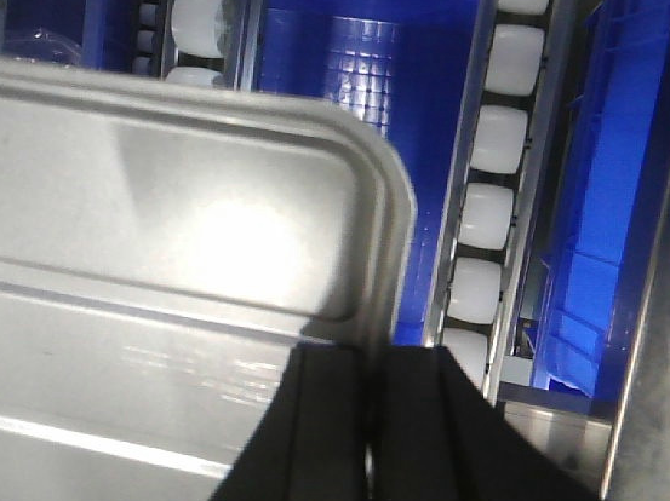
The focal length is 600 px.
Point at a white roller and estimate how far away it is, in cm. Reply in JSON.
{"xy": [516, 47], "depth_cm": 26.6}
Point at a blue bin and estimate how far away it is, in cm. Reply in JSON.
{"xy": [371, 40], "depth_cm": 81.1}
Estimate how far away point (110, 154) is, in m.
0.138
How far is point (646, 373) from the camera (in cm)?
24.4
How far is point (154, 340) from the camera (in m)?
0.151
